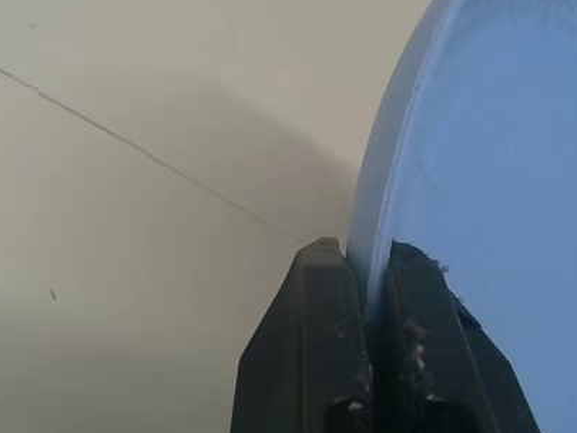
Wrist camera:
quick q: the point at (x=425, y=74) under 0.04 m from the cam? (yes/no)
No
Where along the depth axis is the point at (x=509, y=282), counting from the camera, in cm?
13.9 cm
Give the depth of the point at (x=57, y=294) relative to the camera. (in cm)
18.9 cm
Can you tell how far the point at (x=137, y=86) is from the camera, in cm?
25.9 cm
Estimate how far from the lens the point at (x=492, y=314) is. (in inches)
5.2 in
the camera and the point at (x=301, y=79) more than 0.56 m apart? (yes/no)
No
